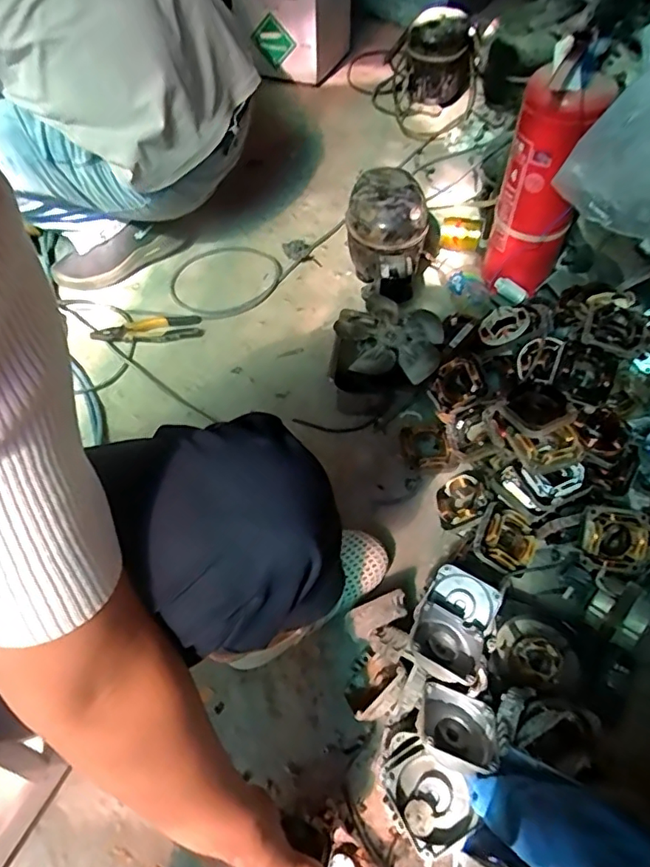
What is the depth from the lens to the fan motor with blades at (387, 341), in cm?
94.8
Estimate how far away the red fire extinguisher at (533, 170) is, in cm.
91.4
